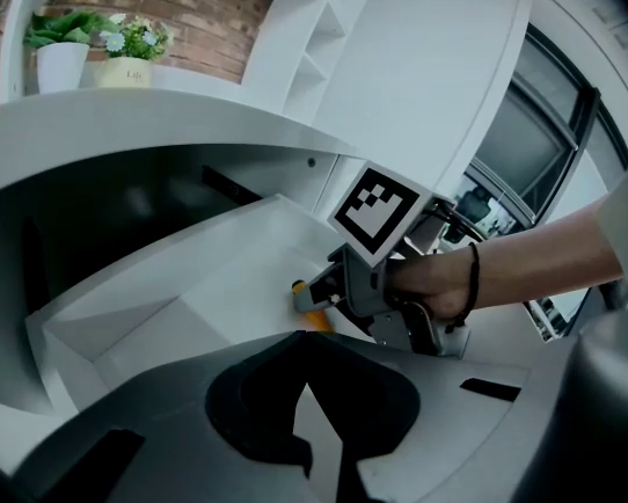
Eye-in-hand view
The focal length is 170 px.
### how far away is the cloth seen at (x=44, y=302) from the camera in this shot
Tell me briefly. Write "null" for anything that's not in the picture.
null

